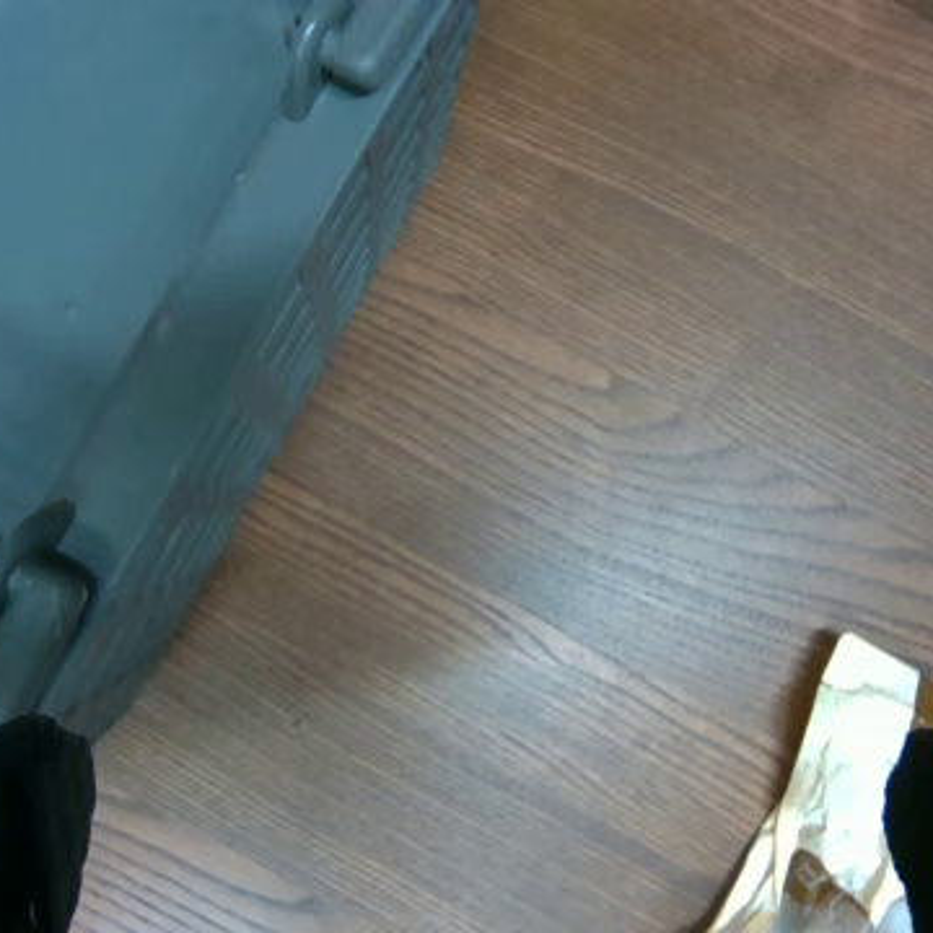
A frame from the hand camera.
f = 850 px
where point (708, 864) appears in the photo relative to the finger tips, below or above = Below.
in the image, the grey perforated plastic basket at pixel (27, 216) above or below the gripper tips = Above.
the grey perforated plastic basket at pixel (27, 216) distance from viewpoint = 0.401 m.
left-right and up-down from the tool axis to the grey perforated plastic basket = Left 0.219 m, up 0.005 m.
